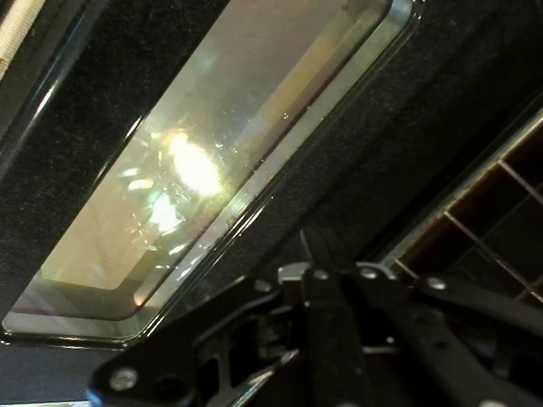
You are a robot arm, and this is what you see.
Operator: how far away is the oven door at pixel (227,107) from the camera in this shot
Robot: approximately 36.2 cm
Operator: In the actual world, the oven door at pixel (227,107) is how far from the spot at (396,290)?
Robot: approximately 27.5 cm
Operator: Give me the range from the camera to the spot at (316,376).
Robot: approximately 7.8 cm
